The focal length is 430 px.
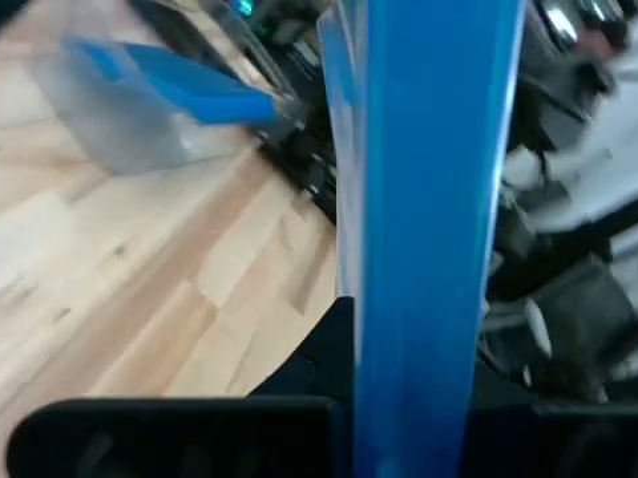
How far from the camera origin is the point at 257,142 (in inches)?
25.60

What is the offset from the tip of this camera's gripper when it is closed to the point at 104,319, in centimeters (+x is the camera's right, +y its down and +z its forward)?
(-17.6, 4.1, 22.0)

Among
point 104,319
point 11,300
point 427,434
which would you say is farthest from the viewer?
point 104,319

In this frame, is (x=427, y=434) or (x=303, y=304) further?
(x=303, y=304)

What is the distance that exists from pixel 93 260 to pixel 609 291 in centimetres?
247.5

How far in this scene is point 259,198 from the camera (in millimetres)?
575

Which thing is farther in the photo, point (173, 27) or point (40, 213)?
point (173, 27)

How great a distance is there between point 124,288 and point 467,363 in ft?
1.148

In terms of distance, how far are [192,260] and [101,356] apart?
13.4 cm

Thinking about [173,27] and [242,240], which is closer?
[242,240]

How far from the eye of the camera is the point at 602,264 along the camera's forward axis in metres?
2.150

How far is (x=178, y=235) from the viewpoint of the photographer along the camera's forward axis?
0.432 meters

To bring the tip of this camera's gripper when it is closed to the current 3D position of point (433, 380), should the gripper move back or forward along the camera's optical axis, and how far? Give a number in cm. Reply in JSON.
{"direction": "back", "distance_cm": 5.2}

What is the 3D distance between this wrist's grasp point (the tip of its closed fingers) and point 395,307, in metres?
0.055

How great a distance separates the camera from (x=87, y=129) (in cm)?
42.0

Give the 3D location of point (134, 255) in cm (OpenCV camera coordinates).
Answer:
(-16.2, 1.5, 38.2)

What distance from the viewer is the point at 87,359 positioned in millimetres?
304

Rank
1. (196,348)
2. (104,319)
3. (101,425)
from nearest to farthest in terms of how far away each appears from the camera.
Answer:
(101,425)
(104,319)
(196,348)

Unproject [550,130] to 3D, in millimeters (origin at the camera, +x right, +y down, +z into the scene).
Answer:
(175, -82, 320)

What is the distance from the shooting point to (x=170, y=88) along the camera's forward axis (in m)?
0.381

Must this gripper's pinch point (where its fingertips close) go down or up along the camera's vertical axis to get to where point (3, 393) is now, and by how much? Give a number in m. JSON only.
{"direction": "down", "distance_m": 0.072}

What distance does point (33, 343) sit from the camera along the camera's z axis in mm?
285

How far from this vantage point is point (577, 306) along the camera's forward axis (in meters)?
2.236

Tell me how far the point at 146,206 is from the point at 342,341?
0.389 m

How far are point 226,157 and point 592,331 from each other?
234.4 centimetres

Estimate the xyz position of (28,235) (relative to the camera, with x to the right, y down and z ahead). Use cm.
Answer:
(-21.6, -0.2, 32.2)

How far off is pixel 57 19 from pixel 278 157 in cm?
30.6
